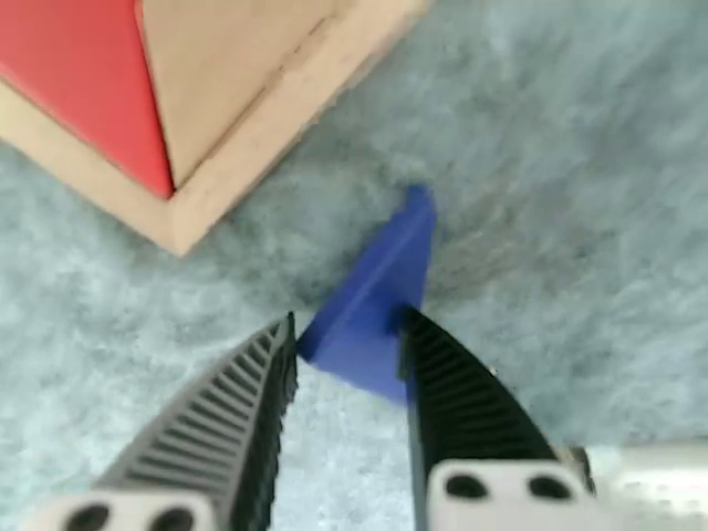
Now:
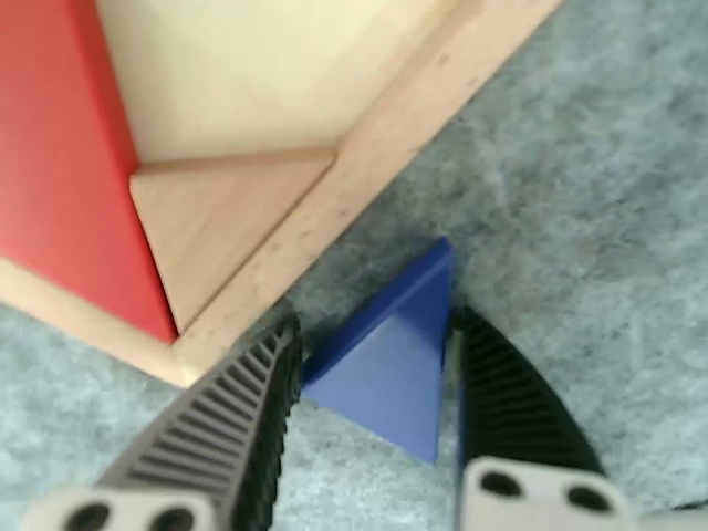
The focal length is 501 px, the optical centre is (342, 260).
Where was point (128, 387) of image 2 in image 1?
[115, 258]
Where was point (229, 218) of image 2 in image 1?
[235, 53]
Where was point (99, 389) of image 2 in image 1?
[83, 259]
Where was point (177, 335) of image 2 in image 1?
[173, 190]
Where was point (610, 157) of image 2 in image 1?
[613, 37]
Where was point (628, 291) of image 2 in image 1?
[621, 192]
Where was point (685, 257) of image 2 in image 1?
[677, 158]
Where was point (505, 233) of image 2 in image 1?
[506, 114]
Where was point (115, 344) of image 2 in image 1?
[107, 195]
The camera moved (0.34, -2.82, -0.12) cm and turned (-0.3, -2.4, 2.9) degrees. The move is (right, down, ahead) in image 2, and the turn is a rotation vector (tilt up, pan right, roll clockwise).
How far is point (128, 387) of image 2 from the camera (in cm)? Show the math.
Match in image 1: (115, 258)
Lens distortion: small
Corrected for the turn = (115, 258) rotated by (0.3, 2.4, -2.9) degrees = (140, 266)
Disparity in y = 266 − 387 = -121 px
Pixels from centre = 266 − 260 = 6 px
Depth = (focal length × move down − pixels from centre × move ahead) ÷ disparity = (501 × (-2.82) − 6 × (-0.12)) ÷ (-121) = (-1412.82 − (-0.72)) ÷ (-121) = -1412.1 ÷ (-121) = 11.7 cm
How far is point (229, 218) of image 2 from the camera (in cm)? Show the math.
Match in image 1: (235, 53)
Lens distortion: small
Corrected for the turn = (235, 53) rotated by (0.3, 2.4, -2.9) degrees = (246, 57)
Disparity in y = 57 − 218 = -161 px
Pixels from centre = 57 − 260 = -203 px
Depth = (focal length × move down − pixels from centre × move ahead) ÷ disparity = (501 × (-2.82) − (-203) × (-0.12)) ÷ (-161) = (-1412.82 − 24.36) ÷ (-161) = -1437.18 ÷ (-161) = 8.9 cm
